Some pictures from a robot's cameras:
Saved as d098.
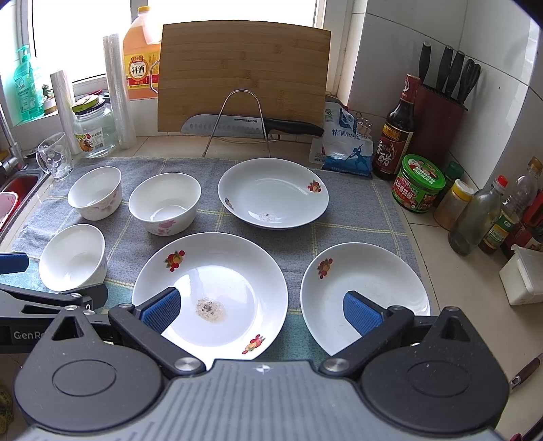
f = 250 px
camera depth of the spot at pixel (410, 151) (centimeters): 47.5
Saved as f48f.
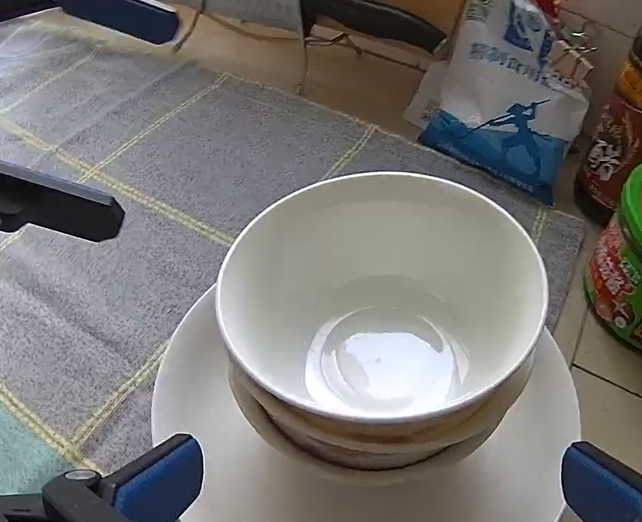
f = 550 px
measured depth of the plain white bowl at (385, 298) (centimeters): 22.2
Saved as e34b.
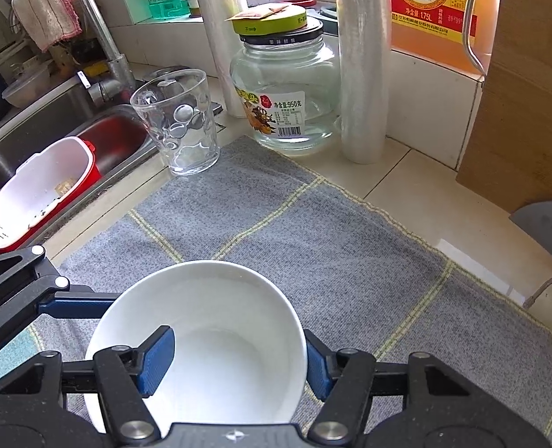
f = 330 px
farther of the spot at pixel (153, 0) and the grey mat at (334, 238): spot at pixel (153, 0)
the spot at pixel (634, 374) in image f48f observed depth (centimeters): 29.6
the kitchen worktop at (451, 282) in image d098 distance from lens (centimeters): 34.5
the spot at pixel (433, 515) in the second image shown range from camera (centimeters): 21.7
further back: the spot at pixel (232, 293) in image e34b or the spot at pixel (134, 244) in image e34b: spot at pixel (134, 244) in image e34b
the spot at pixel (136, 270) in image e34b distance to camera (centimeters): 27.6
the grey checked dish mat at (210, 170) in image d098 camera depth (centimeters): 49.2
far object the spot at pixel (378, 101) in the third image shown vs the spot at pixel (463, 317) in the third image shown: spot at pixel (378, 101) in the third image shown
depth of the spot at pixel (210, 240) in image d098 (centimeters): 33.8
